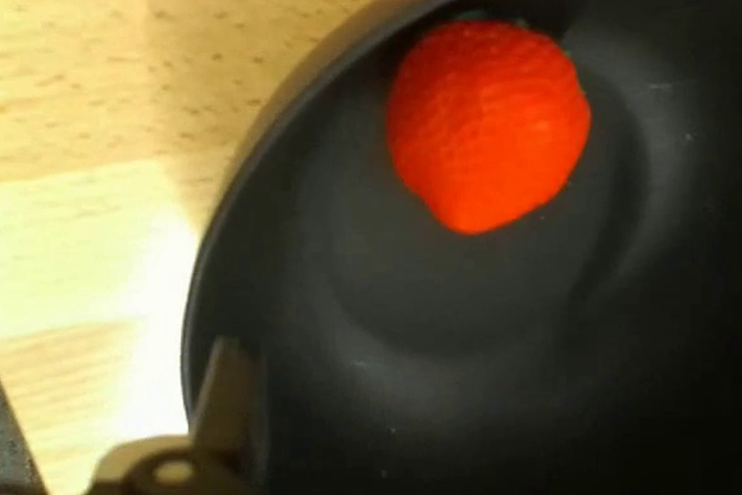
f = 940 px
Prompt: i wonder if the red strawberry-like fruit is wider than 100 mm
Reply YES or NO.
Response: NO

